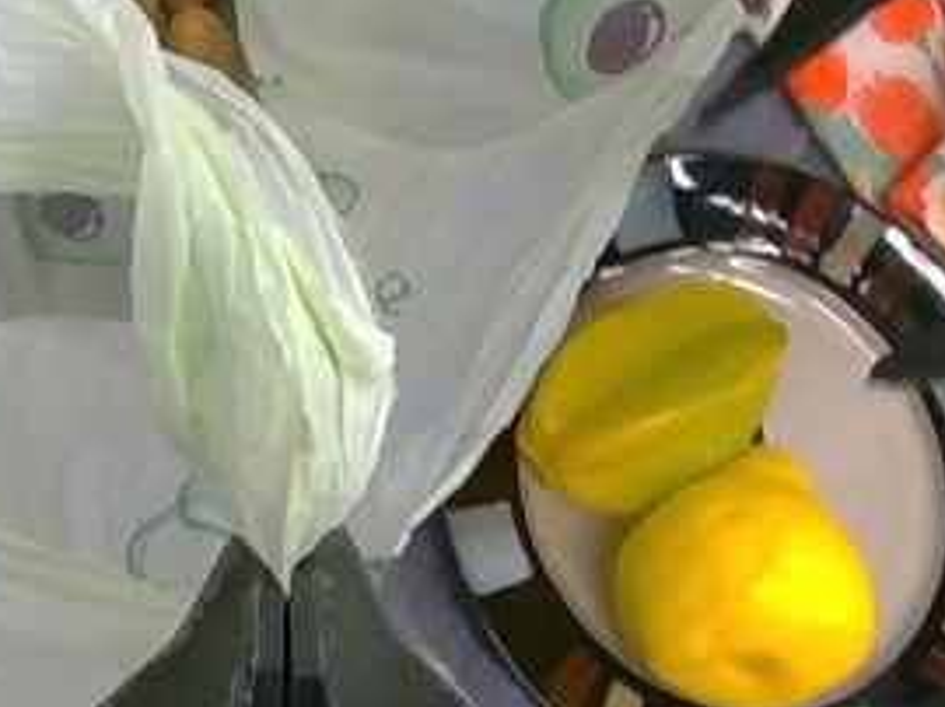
Could you tell me how long the yellow fruit at <656, 393> is in the real world? Reply in plain English.
Probably 3.5 inches.
I'm wondering whether the yellow fruit at <656, 393> is less wide than 0.92 inches.
No.
The yellow fruit at <656, 393> is how far from the camera? Reply in plain English.
The camera is 16.3 inches from the yellow fruit at <656, 393>.
